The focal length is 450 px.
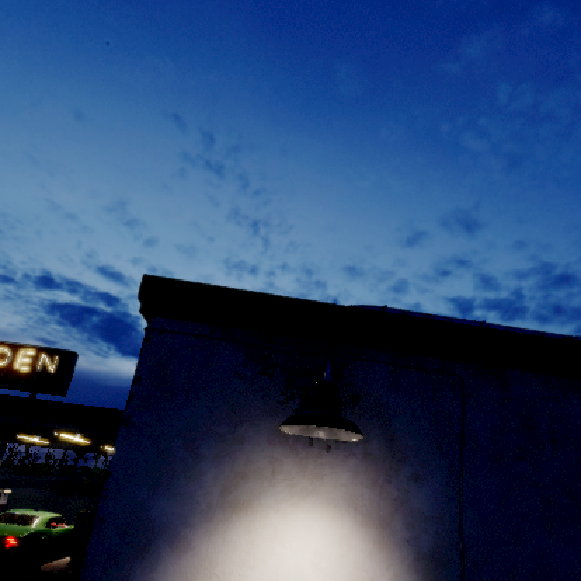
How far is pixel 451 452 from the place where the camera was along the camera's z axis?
111 inches

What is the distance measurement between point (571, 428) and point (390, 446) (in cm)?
132

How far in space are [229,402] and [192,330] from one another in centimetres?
56

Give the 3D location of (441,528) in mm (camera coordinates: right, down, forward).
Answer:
(944, 1503, 2605)

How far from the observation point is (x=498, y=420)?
2.92 meters

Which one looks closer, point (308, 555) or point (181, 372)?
point (308, 555)

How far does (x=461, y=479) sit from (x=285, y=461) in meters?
1.14

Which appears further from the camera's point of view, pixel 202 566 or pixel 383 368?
pixel 383 368

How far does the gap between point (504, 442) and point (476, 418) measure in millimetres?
241

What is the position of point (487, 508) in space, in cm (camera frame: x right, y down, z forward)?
(127, 141, 266)

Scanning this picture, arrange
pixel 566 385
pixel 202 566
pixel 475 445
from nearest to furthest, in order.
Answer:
pixel 202 566 < pixel 475 445 < pixel 566 385

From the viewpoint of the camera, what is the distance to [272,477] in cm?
270

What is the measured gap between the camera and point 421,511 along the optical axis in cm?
265

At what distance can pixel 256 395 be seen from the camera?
292cm

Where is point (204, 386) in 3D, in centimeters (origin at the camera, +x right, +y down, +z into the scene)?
(-56, 65, 293)

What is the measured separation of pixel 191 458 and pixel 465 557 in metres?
1.80

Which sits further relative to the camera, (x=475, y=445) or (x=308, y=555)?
(x=475, y=445)

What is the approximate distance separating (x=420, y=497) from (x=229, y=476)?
3.98 feet

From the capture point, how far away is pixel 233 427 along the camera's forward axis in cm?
282

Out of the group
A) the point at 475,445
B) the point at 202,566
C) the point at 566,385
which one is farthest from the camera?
the point at 566,385

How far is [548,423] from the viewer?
2921 millimetres

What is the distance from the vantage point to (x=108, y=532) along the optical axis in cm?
254

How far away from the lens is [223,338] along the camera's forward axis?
10.0 ft
